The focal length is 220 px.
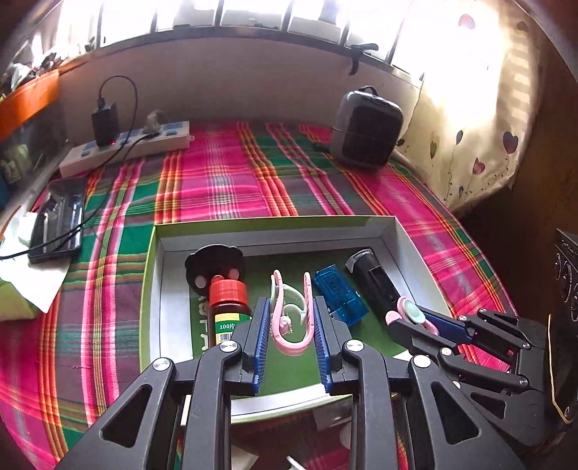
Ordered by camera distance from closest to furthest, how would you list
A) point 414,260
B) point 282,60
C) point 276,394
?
point 276,394 → point 414,260 → point 282,60

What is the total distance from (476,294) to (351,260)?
21.7cm

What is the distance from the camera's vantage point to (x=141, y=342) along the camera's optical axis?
0.10m

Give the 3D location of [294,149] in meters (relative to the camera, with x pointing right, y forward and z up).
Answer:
(0.011, 0.367, 0.170)

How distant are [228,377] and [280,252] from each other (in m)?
0.15

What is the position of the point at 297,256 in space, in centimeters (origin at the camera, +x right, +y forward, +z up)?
(0.9, 20.9, -1.0)

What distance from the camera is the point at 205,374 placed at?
6.2 cm

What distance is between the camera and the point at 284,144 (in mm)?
373

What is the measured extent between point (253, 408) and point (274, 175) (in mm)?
273

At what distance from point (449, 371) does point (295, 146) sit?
1.287ft

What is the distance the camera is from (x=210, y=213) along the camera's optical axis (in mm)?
226

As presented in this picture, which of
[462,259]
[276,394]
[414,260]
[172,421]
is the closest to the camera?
[172,421]

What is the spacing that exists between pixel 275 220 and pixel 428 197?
0.35m

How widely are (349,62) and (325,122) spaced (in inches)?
6.71

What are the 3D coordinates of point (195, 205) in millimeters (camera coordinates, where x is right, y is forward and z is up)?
(-102, 229, 45)

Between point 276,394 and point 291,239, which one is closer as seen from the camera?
point 276,394

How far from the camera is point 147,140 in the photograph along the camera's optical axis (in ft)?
0.89

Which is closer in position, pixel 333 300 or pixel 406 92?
pixel 333 300

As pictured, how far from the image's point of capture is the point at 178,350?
0.436 feet

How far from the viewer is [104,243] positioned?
0.565 feet

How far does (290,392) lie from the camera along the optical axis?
5.15 inches

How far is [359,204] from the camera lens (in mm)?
292
